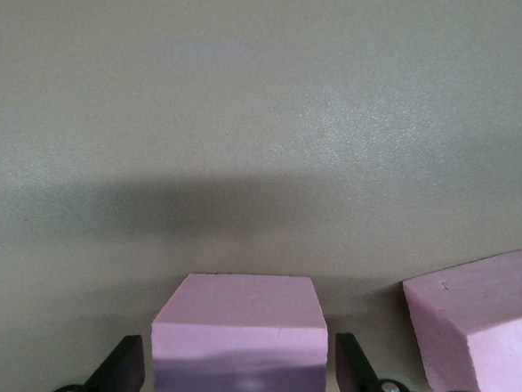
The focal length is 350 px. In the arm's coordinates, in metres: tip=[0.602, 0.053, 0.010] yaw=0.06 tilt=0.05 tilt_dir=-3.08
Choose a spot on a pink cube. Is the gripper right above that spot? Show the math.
Pink cube: pixel (239, 352)
Spot straight below the gripper: (239, 340)
Offset right in the picture: about 0.005 m
Offset up in the picture: about 0.017 m (as if seen from straight overhead; perspective puts the point's pixel below the landing spot)
Picture right, in the arm's axes = (cos(yaw), sin(yaw)) = (cos(0.06), sin(0.06)) = (0.998, 0.060)
Picture up, in the arm's axes = (-sin(yaw), cos(yaw)) = (-0.060, 0.998)
Move = offset right * picture right + offset up * picture up = 0.005 * (0.998, 0.060) + 0.017 * (-0.060, 0.998) = (0.004, 0.017) m
Goal = tip + move = (0.602, 0.053) + (0.004, 0.017) = (0.606, 0.070) m
Length of the move = sqrt(0.004^2 + 0.017^2) = 0.017 m
Lined up (within 0.02 m)? 0.017 < 0.02, so yes
